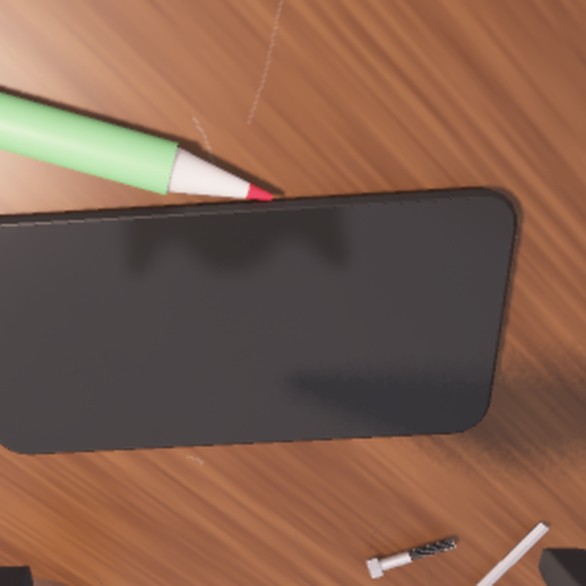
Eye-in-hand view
What depth would a depth sensor at the camera report for the phone located at [236, 319] (cm)? Tell me briefly.
Answer:
It's about 17.3 centimeters away.
In this picture, how far from the camera is the bolt located at [406, 557] (cm)? Tell me briefly.
Answer:
Maybe 21.2 centimeters.
Give me the range from the camera to the point at [79, 65]. In cm, please. Tell me briefly.
Answer:
Roughly 15.6 centimeters from the viewpoint.
Out of the point at [248, 476] and the point at [97, 231], which one is the farther away? Tell me briefly.
Answer:
the point at [248, 476]
What's the as-the-crow-flies distance from the bolt located at [406, 557] to the phone located at [236, 319] (cm)? Tell me briefly.
Answer:
roughly 10.9 centimeters
What is the distance between the camera and the point at [227, 233] (cm)? Tell me briefly.
Answer:
Estimated at 16.6 centimeters.
